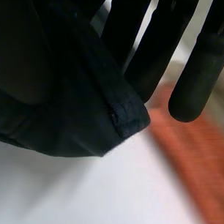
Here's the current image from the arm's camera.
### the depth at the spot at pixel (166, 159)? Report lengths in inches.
11.9 in

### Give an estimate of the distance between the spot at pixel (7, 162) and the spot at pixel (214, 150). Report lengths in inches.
7.5 in

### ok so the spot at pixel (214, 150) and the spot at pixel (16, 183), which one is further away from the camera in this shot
The spot at pixel (214, 150)

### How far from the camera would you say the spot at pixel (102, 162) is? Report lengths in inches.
8.9 in

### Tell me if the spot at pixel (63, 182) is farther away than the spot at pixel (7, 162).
Yes

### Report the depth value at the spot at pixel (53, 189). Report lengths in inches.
6.9 in

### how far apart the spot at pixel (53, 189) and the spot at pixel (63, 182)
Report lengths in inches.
0.4 in

